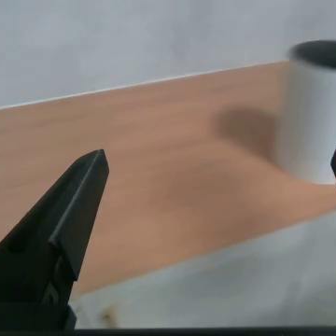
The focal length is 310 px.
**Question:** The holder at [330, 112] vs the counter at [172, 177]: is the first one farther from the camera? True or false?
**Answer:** False.

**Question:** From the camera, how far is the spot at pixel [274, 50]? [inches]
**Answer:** 36.9

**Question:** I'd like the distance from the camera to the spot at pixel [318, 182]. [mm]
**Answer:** 510

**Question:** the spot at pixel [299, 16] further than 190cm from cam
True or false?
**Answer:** False.

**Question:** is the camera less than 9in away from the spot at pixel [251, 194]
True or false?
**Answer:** False.

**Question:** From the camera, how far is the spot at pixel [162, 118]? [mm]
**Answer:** 716

